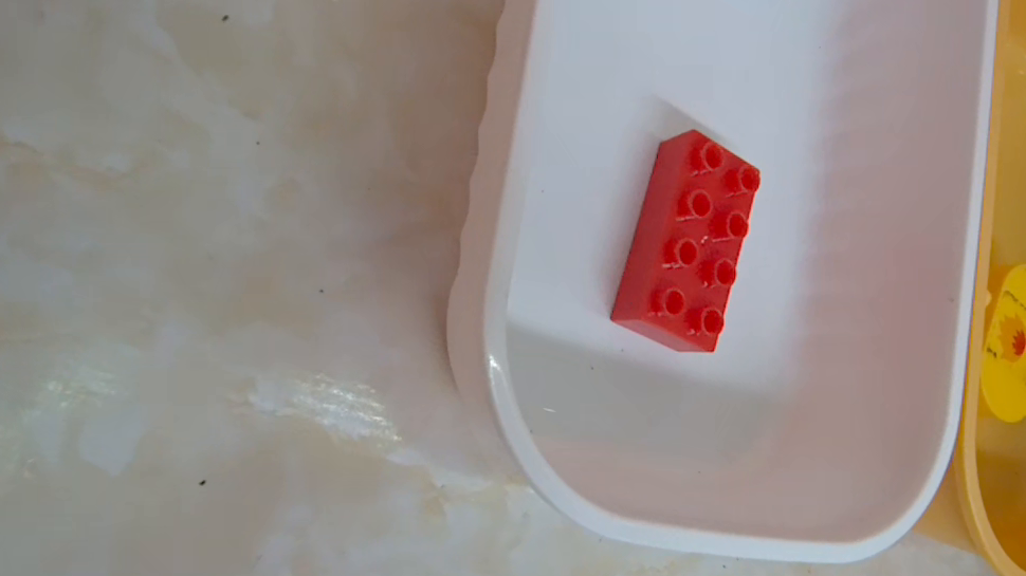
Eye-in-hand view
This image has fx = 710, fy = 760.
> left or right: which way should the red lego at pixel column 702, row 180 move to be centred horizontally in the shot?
left
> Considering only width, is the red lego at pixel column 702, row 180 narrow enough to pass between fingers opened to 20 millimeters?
no
